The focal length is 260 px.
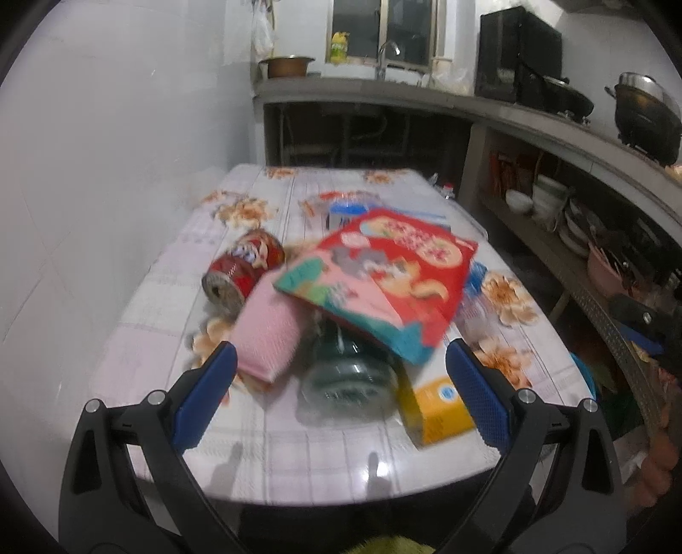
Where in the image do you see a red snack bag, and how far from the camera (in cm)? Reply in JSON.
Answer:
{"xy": [384, 277], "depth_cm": 19.6}

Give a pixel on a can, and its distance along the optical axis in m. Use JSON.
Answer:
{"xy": [243, 273], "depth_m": 0.250}

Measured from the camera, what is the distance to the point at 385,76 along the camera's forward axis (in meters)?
1.255

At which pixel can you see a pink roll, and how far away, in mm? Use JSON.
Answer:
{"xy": [269, 337], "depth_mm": 181}

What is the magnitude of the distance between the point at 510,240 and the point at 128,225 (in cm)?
152.0

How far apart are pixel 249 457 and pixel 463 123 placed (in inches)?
63.45

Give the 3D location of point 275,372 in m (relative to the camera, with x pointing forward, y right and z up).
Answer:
(0.175, -0.048, -0.072)

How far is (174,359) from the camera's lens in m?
0.211

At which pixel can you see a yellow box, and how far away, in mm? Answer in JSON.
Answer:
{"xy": [439, 405], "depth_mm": 171}

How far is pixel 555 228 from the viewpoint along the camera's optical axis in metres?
0.708

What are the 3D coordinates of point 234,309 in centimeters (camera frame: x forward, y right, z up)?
(25.9, -11.4, -4.0)

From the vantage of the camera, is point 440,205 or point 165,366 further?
point 440,205

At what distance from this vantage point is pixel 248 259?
26.0cm

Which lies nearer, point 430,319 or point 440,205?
point 430,319

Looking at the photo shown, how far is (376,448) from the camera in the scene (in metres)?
0.171

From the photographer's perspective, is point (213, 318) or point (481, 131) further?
point (481, 131)

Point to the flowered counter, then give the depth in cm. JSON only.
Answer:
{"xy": [341, 460], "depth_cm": 16.2}

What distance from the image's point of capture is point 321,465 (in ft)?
0.517

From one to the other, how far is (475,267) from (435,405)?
0.135 metres

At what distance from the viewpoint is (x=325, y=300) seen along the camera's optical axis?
177 millimetres

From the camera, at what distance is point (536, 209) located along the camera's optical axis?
2.642ft

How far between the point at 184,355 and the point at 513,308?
15.51 inches

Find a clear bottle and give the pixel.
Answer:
[345, 379]
